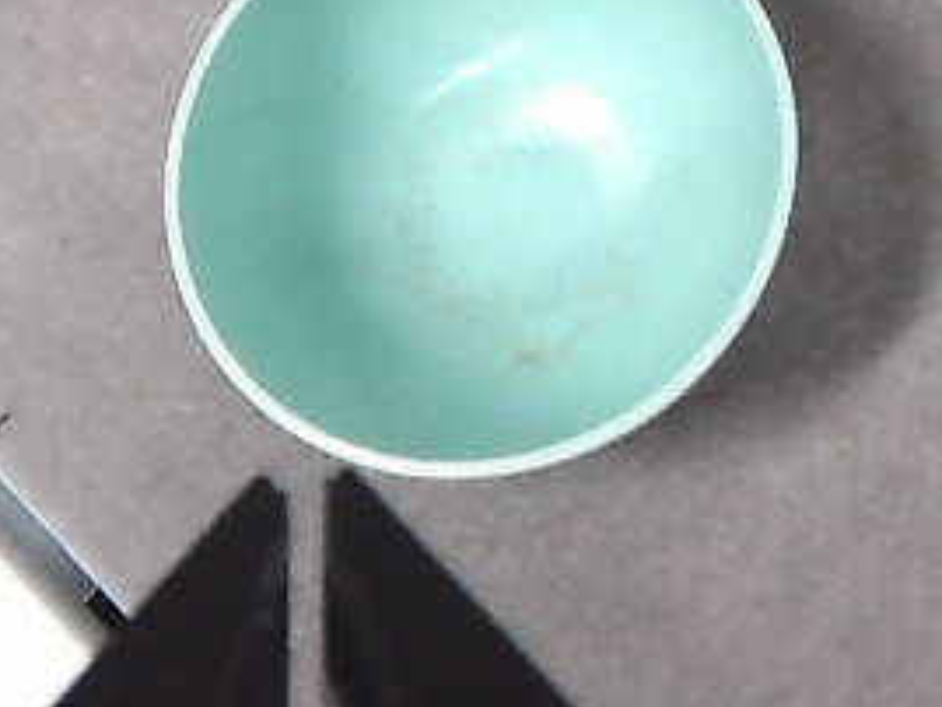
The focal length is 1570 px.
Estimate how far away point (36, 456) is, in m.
0.364
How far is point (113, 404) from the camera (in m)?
0.362
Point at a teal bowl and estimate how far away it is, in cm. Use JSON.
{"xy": [485, 145], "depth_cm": 34.4}
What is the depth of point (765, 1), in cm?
34.1
